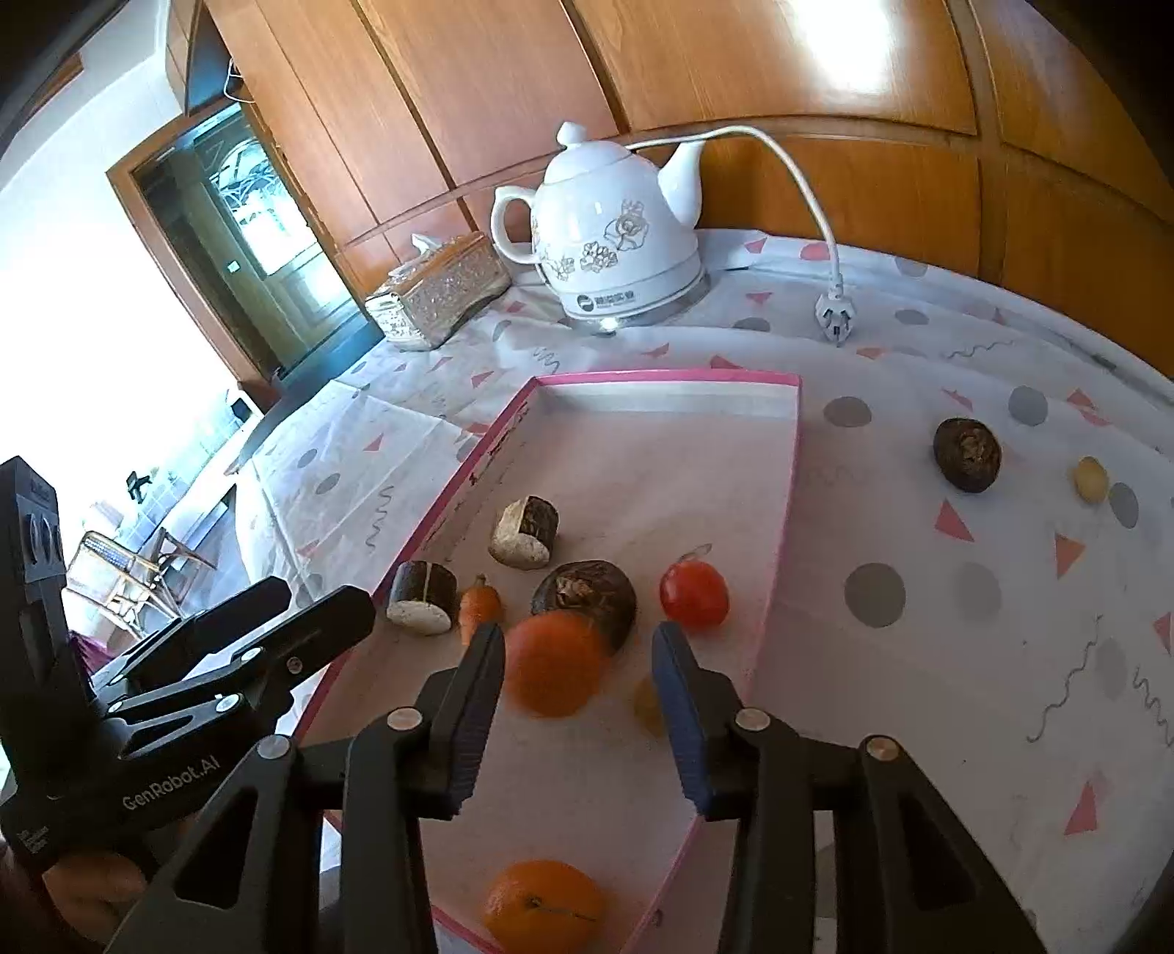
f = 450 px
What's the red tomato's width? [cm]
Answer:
2.7
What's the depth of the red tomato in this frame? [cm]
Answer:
16.9
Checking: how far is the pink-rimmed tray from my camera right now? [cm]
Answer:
25.4
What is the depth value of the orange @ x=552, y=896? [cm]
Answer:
10.6
